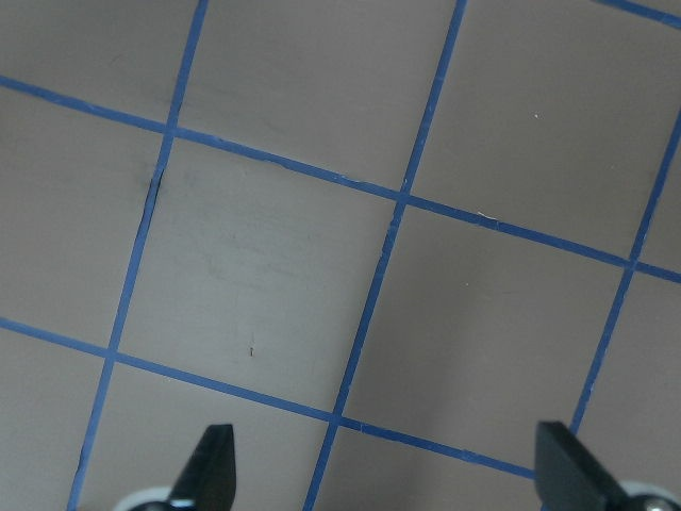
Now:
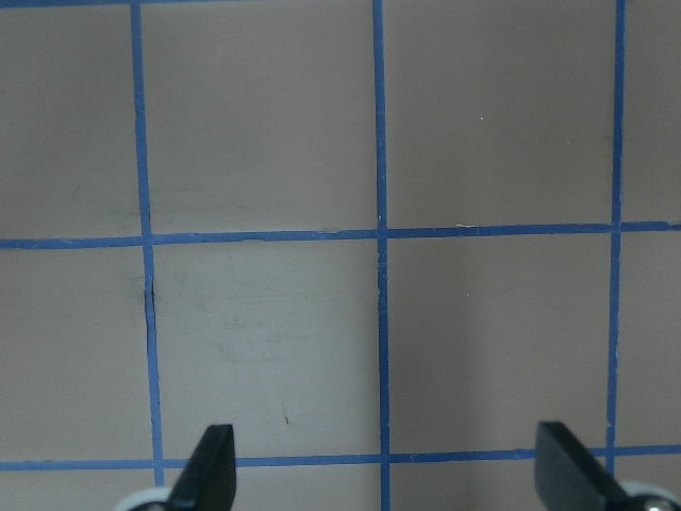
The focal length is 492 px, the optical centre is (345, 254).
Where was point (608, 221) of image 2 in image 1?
[625, 256]
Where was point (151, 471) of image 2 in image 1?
[102, 360]
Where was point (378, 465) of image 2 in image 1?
[326, 424]
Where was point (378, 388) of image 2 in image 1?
[350, 348]
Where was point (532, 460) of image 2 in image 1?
[477, 464]
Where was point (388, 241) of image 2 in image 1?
[407, 207]
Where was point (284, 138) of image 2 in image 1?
[337, 73]
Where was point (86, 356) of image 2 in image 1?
[73, 226]
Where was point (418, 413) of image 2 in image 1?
[382, 385]
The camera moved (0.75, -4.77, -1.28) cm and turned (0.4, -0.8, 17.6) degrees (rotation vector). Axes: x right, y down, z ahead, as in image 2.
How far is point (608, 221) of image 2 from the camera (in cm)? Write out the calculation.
Match in image 1: (625, 256)
Lens distortion: small
Without the rotation = (625, 256) rotated by (-0.4, 0.8, -17.6) degrees = (622, 173)
Shift in y = 173 - 221 = -48 px
Pixels from centre = 173 - 254 = -81 px
Depth = (focal length * move down - pixels from centre * move ahead) / shift = (492 * (-4.77) - (-81) * (-1.28)) / (-48) = (-2346.84 - 103.68) / (-48) = -2450.52 / (-48) = 51.1 cm
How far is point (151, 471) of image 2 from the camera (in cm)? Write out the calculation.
Match in image 1: (102, 360)
Lens distortion: small
Without the rotation = (102, 360) rotated by (-0.4, 0.8, -17.6) degrees = (154, 430)
Shift in y = 430 - 471 = -41 px
Pixels from centre = 430 - 254 = 176 px
Depth = (focal length * move down - pixels from centre * move ahead) / shift = (492 * (-4.77) - 176 * (-1.28)) / (-41) = (-2346.84 - (-225.28)) / (-41) = -2121.56 / (-41) = 51.7 cm
